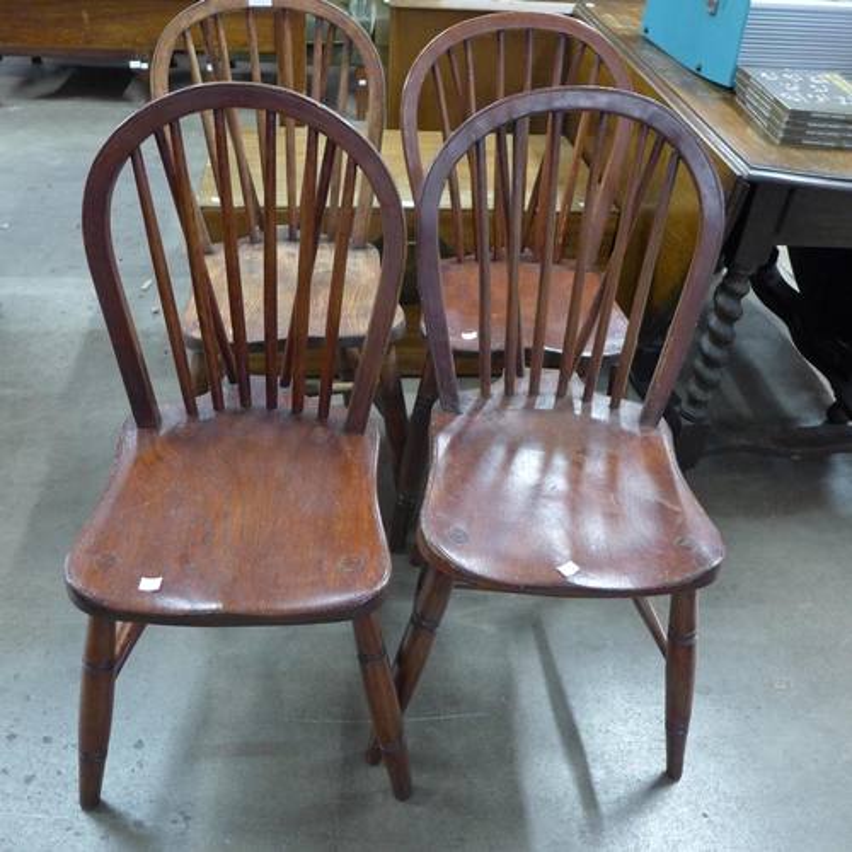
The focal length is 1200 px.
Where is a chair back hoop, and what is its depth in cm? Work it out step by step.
Pixel: (232, 253)
Endpoints: (140, 109), (365, 426)
Size in the image = sqrt((365 - 140)**2 + (426 - 109)**2) = 389 px
Actual size ~ 49.6 cm
Distance from the camera = focal length * actual size / size in the image = 1200 * 49.6 / 389 = 153.0 cm
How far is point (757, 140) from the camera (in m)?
1.859
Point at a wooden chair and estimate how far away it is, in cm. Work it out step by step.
Pixel: (251, 437)
Endpoints: (92, 805), (246, 84)
Size in the image = sqrt((246 - 92)**2 + (805 - 84)**2) = 737 px
Actual size ~ 92.9 cm
Distance from the camera = focal length * actual size / size in the image = 1200 * 92.9 / 737 = 151.3 cm
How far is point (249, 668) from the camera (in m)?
1.825
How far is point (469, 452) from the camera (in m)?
1.611
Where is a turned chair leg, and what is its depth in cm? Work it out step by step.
Pixel: (416, 641)
Endpoints: (374, 762), (440, 573)
Size in the image = sqrt((440 - 374)**2 + (762 - 573)**2) = 200 px
Actual size ~ 26.0 cm
Distance from the camera = focal length * actual size / size in the image = 1200 * 26.0 / 200 = 156.0 cm
